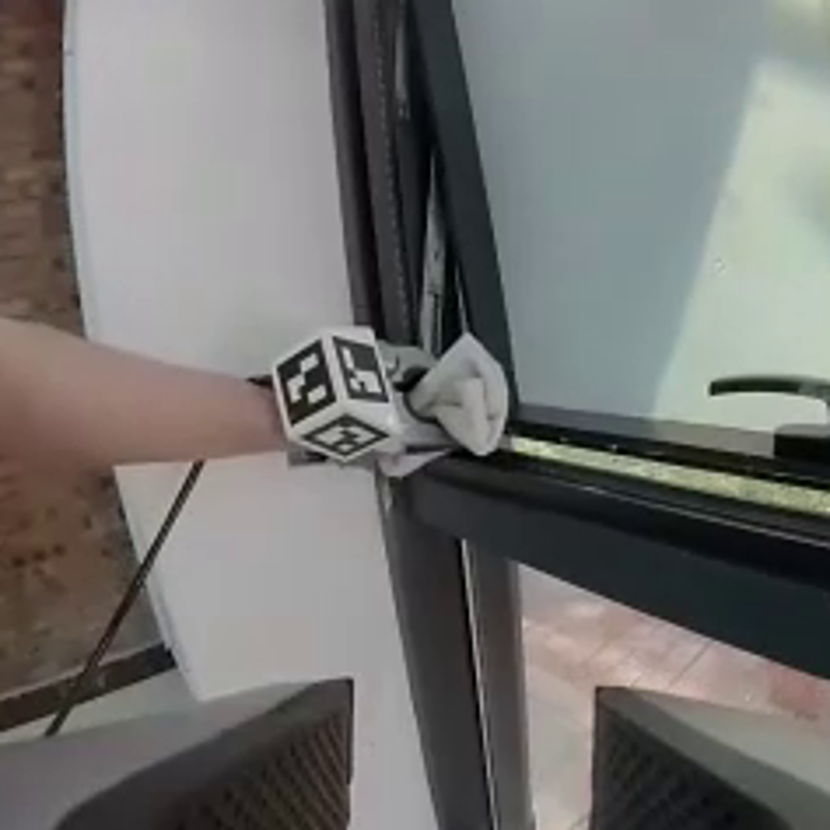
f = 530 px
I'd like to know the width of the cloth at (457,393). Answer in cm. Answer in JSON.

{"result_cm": 9}

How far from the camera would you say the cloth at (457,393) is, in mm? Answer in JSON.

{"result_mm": 463}

